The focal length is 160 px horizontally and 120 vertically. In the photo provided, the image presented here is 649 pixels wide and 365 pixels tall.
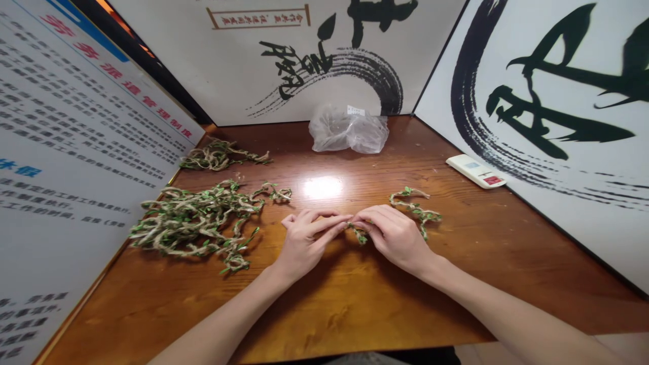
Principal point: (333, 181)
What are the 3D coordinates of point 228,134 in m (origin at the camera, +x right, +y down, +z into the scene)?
(-0.346, -0.206, 0.523)

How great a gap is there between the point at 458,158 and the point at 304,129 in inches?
17.44

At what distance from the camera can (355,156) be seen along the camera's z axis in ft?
1.399

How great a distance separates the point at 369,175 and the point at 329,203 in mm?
131

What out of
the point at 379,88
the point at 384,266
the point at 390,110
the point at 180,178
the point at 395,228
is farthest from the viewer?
the point at 390,110

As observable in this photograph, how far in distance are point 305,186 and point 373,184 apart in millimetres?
152

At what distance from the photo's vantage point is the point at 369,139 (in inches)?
16.42

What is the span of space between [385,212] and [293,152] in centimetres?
33.3

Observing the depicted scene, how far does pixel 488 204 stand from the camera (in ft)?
1.072

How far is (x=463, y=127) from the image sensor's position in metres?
0.407

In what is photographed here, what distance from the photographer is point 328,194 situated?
0.343 meters

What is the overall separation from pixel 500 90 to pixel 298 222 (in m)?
0.505

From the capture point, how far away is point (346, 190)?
34.9 cm

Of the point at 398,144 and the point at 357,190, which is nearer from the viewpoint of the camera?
the point at 357,190

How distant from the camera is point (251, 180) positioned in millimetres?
379

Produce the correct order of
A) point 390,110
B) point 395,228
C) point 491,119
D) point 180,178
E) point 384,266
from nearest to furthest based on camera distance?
point 395,228 → point 384,266 → point 491,119 → point 180,178 → point 390,110

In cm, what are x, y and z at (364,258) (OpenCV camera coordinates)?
(5.1, 16.7, 26.2)

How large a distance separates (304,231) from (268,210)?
0.487ft

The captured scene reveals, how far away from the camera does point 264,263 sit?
0.261 meters

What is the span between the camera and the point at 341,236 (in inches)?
11.26

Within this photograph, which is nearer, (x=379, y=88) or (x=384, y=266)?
(x=384, y=266)

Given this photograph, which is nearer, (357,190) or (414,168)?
(357,190)

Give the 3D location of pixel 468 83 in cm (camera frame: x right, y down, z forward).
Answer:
(31.1, -30.2, 37.0)
